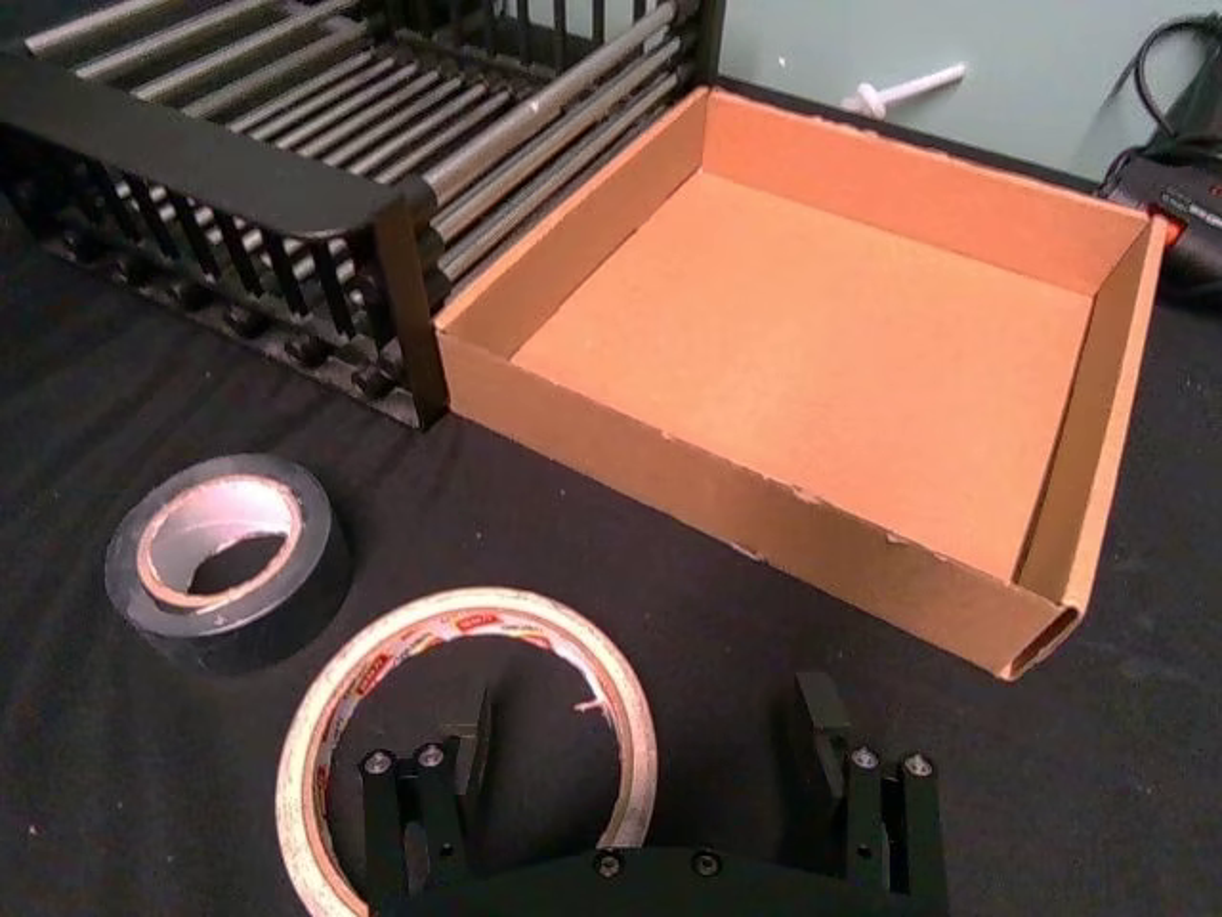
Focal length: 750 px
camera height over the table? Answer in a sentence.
The camera is 19.6 centimeters above the table.
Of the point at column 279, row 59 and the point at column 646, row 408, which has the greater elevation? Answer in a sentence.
Of the point at column 279, row 59 and the point at column 646, row 408, the point at column 279, row 59 is higher.
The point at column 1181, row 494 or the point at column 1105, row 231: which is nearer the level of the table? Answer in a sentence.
The one that's lower is the point at column 1181, row 494.
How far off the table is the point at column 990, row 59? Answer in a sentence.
Measured up from the table, the point at column 990, row 59 is at 3.8 centimeters.
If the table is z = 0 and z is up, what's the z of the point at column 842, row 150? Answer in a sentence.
The point at column 842, row 150 is 2.9 centimeters above the table.
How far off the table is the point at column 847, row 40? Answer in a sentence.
Measured up from the table, the point at column 847, row 40 is at 3.1 centimeters.
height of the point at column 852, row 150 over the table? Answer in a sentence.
Measured up from the table, the point at column 852, row 150 is at 3.0 centimeters.
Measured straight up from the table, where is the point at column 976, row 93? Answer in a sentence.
Relative to the table, the height of the point at column 976, row 93 is 2.1 centimeters.
